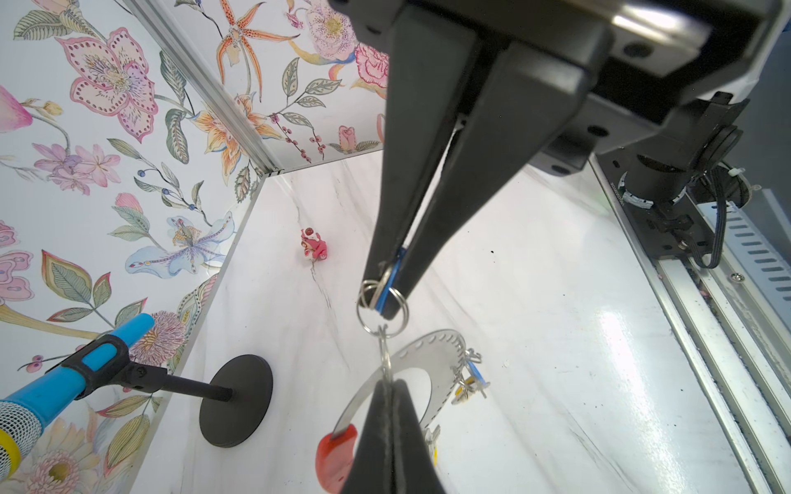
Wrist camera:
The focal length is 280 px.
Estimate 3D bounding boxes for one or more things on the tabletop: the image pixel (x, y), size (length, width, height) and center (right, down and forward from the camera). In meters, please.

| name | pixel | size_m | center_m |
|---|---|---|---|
| black microphone stand | [237, 399] | [0.108, 0.097, 0.188] | [-0.255, 0.162, 0.343] |
| small pink figurine | [315, 249] | [0.034, 0.025, 0.058] | [-0.146, 0.001, 0.499] |

